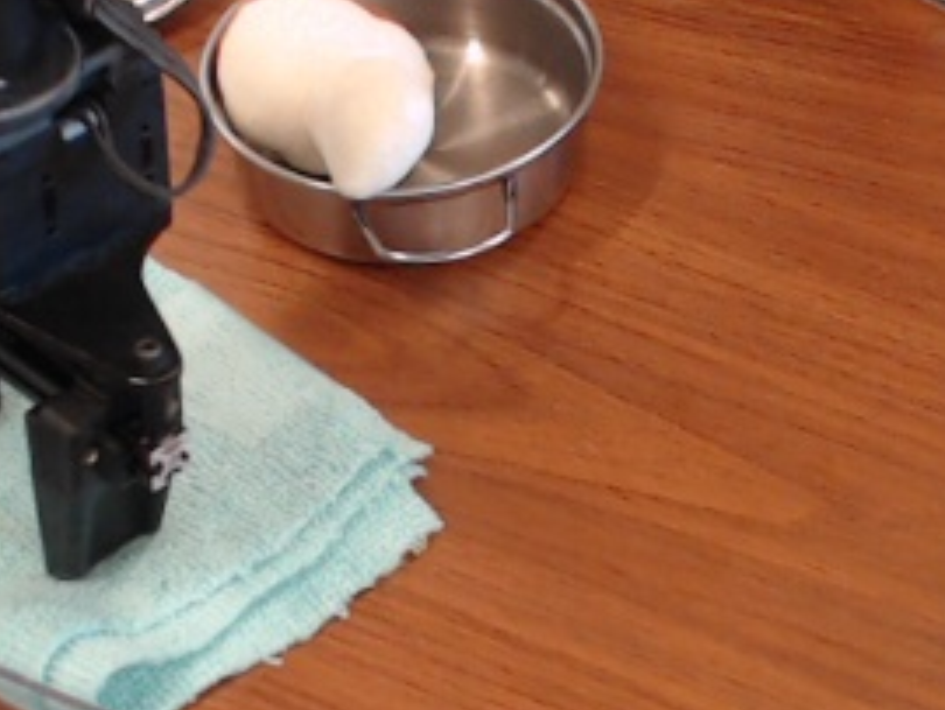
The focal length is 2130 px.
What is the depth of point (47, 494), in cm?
42.4
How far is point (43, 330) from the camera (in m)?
0.403
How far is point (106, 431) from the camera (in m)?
0.412
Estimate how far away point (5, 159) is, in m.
0.393
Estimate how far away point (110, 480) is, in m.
0.419
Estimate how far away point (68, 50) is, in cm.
39.4
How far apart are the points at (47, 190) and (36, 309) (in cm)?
2.3
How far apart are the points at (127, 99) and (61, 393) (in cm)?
5.8
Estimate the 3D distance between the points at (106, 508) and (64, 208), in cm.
6.5
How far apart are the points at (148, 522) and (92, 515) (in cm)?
2.9
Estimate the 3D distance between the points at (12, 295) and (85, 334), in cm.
1.9
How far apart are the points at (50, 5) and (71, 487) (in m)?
0.094
